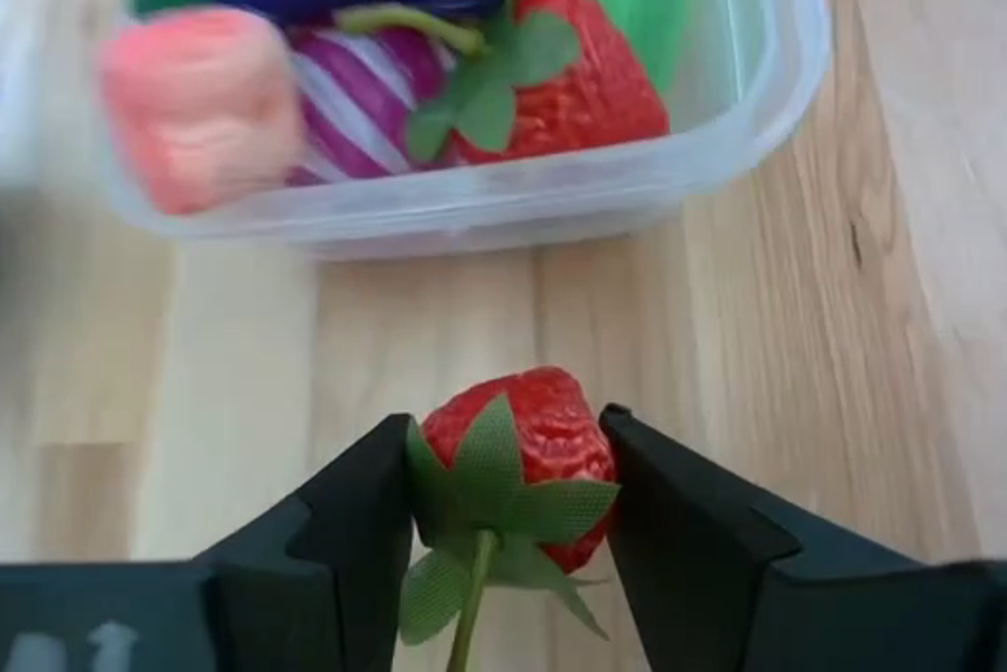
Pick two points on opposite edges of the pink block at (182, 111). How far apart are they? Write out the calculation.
True span ≈ 2.8 cm
Edge pixels: (114, 129), (295, 84)
Span in pixels = √((295 - 114)² + (129 - 84)²) = 187 px
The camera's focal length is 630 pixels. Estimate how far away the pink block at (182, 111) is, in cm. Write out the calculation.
Depth = focal length × true span / span in pixels = 630 × 2.8 / 187 = 9.4 cm
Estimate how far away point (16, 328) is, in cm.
17.6
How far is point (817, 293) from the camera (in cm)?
12.9
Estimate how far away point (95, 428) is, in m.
0.161
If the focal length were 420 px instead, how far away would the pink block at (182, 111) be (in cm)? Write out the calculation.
Depth = focal length × true span / span in pixels = 420 × 2.8 / 187 = 6.3 cm
